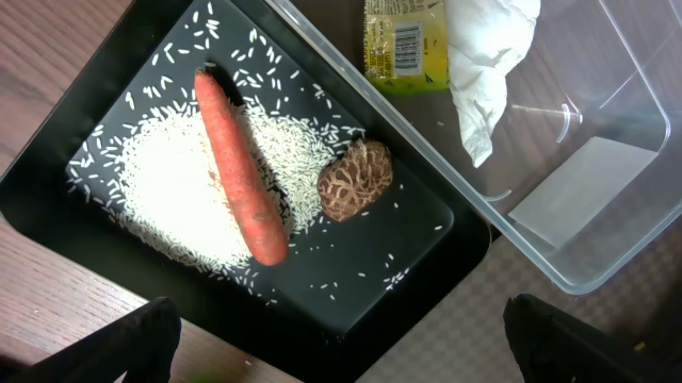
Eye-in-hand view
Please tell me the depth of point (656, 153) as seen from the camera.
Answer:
22.8cm
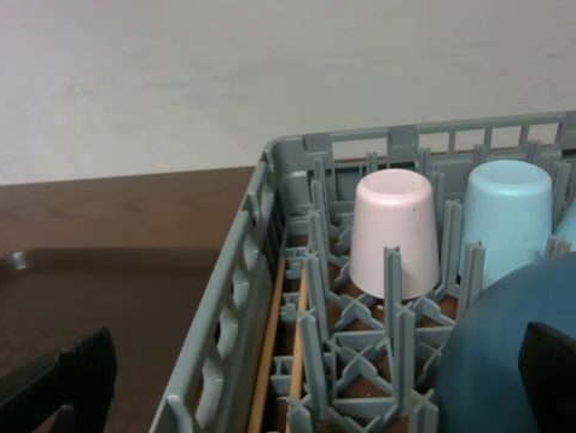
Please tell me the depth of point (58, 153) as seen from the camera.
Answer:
68.3cm
